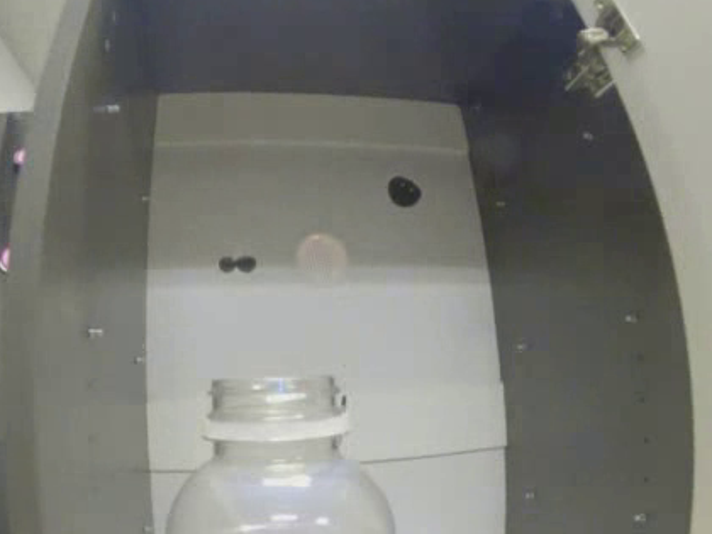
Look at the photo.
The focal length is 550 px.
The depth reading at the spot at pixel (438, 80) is 56 cm.
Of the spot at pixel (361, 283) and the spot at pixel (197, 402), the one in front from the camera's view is the spot at pixel (197, 402).
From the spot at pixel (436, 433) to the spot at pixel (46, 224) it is 41 cm.
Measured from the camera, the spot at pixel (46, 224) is 20 cm away.
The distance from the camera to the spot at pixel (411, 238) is 55 cm.
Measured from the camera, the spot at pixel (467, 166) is 60 cm away.
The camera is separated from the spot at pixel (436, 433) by 49 cm.
